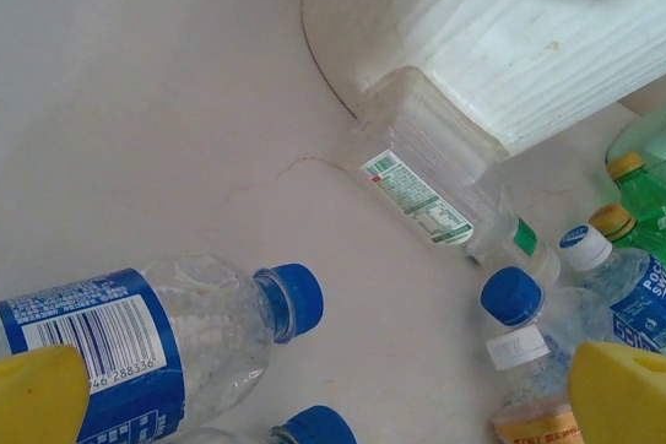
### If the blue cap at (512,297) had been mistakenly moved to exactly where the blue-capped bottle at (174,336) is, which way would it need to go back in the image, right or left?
right

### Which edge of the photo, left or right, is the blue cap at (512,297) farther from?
left

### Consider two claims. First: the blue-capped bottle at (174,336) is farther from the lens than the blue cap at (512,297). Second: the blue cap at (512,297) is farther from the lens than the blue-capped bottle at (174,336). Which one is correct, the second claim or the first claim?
the second claim

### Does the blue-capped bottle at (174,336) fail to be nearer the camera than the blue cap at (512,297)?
no

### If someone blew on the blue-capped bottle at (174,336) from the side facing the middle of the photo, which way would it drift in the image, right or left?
left

